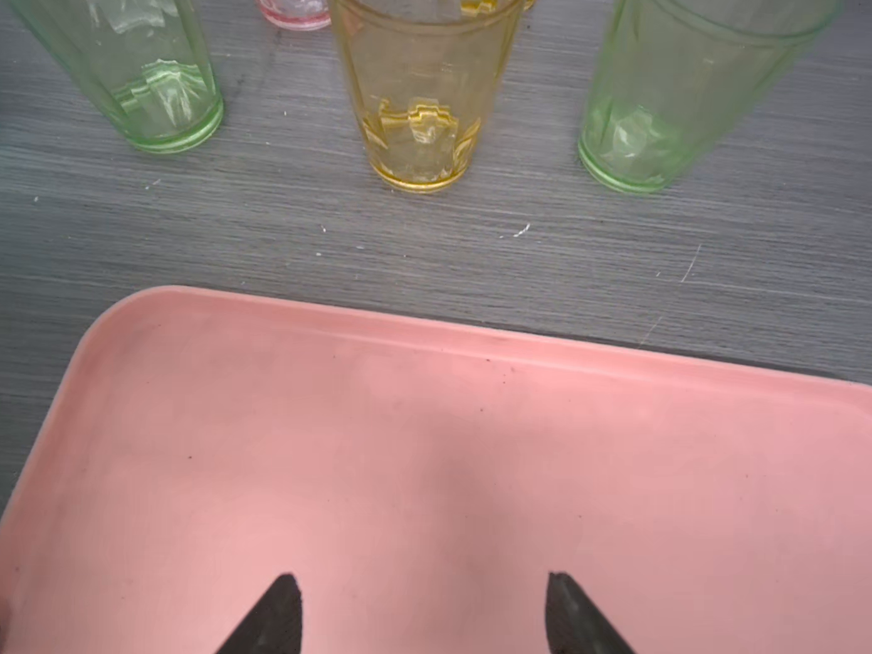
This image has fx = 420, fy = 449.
Input: Imagine wiping the image blank with a sideways stroke beginning at the left border. Does the short green faceted tumbler at [705, 37] vanish ahead of the centre point?
1) no 2) yes
Output: 1
Input: In the camera's view, would moving the gripper a little to the left bring it sideways nearer to the short green faceted tumbler at [705, 37]?
1) yes 2) no
Output: 2
